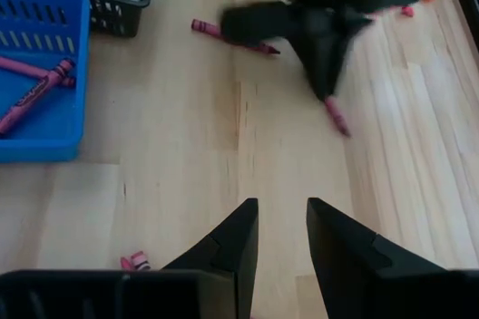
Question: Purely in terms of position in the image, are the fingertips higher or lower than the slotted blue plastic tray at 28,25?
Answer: In the image, the fingertips appear lower than the slotted blue plastic tray at 28,25.

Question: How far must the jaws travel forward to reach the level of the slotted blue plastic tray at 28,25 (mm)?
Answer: Close to 131mm.

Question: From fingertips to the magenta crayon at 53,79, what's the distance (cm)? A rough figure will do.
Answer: The fingertips are 21cm from the magenta crayon at 53,79.

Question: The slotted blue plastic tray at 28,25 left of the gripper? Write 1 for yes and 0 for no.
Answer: 1

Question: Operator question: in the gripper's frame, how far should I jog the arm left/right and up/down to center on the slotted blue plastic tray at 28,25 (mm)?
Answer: The sideways and vertical offset from the gripper's axis to the slotted blue plastic tray at 28,25 is 174mm to the left and 70mm up.

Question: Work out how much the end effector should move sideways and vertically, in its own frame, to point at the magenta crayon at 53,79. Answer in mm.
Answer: In the end effector's frame, pointing the fingers straight at the magenta crayon at 53,79 calls for a shift of 162mm to the left and 34mm up.

